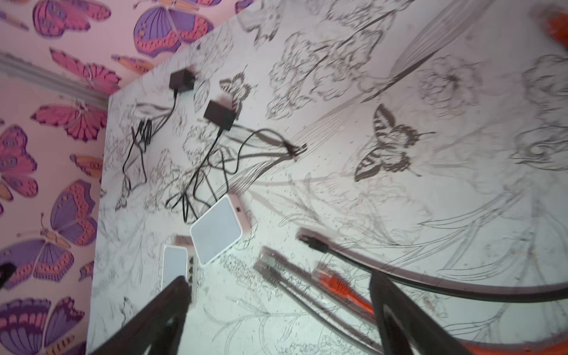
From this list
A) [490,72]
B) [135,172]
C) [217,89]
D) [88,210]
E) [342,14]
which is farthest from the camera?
[88,210]

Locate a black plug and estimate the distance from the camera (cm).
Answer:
(312,243), 25.1 cm

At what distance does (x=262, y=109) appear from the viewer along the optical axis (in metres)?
0.331

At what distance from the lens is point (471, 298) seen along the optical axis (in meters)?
0.181

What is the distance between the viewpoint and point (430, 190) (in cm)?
20.9

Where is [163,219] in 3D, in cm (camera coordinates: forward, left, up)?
(42.6, 24.5, -9.3)

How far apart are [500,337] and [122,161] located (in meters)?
0.737

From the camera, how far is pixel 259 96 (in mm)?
337

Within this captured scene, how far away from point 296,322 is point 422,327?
0.241 m

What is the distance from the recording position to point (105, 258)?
528 millimetres

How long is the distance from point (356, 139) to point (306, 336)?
240 millimetres

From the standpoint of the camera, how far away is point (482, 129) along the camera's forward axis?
0.195 m

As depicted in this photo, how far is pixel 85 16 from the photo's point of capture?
0.409 m

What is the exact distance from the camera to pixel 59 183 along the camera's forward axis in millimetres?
570

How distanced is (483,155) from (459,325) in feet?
0.495

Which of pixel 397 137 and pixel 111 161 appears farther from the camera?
pixel 111 161

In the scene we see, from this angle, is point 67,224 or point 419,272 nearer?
point 419,272

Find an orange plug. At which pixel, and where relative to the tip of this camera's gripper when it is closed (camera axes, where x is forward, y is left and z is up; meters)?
(333, 284), offset (0.140, -0.065, -0.072)

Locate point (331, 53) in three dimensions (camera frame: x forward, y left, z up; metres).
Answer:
(0.283, -0.074, 0.158)
